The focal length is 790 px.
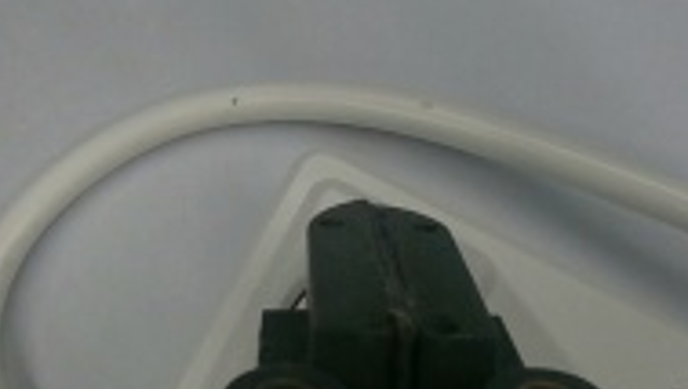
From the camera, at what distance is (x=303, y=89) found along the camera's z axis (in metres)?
0.138

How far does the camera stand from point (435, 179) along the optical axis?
0.143 meters

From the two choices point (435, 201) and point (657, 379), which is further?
point (435, 201)

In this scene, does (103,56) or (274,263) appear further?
(103,56)

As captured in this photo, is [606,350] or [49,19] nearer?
[606,350]

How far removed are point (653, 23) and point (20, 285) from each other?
0.125 metres

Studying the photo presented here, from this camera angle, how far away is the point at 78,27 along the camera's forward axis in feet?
0.482

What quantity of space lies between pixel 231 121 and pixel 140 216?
0.076 feet

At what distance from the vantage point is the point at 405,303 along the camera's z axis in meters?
0.078

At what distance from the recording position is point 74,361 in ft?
0.425

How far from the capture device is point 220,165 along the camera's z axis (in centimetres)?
14.1

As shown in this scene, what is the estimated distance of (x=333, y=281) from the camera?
0.264 feet

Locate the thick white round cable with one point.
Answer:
(67, 179)

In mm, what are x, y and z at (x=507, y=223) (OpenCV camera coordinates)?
(29, 5, 142)

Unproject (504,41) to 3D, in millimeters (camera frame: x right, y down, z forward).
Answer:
(30, -29, 151)

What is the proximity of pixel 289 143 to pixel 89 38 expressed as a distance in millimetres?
43

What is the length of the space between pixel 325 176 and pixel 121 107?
0.161ft

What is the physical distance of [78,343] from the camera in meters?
0.130
